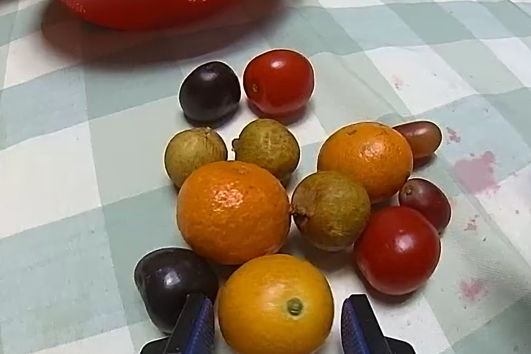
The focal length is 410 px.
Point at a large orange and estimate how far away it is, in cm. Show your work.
Position in the image: (231, 213)
Endpoints: (177, 213), (289, 213)
Apparent size = 289 − 177 = 112 px
Real size ≈ 3.7 cm
Depth = focal length × real size ÷ apparent size = 410 × 3.7 ÷ 112 = 13.5 cm
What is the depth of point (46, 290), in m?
0.139
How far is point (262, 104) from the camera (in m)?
0.184
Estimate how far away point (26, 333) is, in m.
0.128
